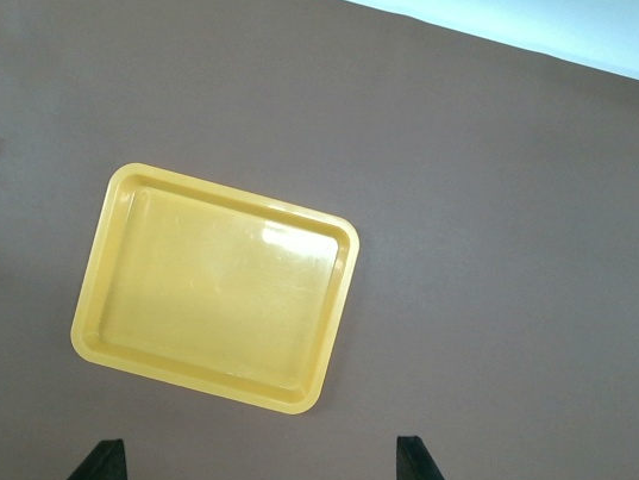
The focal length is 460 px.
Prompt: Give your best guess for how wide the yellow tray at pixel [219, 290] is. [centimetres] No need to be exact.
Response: I'd say 34 centimetres.

